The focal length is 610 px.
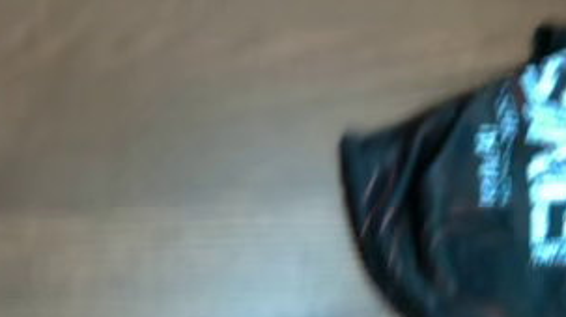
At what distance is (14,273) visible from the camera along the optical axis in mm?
327

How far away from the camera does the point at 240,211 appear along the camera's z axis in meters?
0.363

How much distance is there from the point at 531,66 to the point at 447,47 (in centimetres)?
6.2

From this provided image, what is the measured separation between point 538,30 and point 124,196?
0.334m

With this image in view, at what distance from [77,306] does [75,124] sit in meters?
0.110

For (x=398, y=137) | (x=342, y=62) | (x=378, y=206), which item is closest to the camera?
(x=378, y=206)

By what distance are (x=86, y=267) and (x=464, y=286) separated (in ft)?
0.701

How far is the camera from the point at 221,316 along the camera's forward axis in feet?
1.099

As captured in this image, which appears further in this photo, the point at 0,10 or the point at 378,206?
the point at 0,10

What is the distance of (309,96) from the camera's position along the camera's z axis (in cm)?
40.5

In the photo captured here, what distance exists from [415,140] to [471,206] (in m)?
0.054

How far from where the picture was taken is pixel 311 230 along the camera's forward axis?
0.366 m

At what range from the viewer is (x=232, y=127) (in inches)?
15.17

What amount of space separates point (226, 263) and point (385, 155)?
0.119 metres

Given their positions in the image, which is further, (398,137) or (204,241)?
(398,137)

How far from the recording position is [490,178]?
36.5 cm

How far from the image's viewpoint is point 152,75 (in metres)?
0.391

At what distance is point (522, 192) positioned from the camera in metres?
0.367

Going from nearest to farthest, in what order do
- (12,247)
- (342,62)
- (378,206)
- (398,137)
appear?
(12,247) < (378,206) < (398,137) < (342,62)

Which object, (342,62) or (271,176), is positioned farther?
(342,62)

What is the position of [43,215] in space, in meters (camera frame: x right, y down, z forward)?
(-0.133, 0.032, 0.342)

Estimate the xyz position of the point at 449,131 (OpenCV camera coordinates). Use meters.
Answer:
(0.104, -0.017, 0.377)

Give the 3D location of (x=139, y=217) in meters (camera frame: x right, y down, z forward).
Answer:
(-0.082, 0.034, 0.351)
